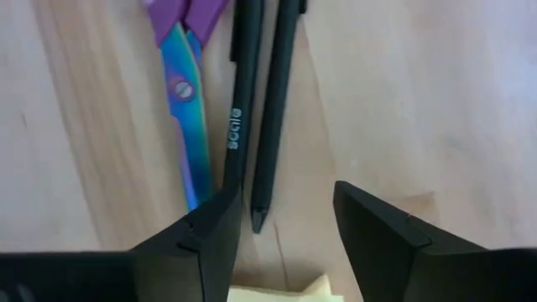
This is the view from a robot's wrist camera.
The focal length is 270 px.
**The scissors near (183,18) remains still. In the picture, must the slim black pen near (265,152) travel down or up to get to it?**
up

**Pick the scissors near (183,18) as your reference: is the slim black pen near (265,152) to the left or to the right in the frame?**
right

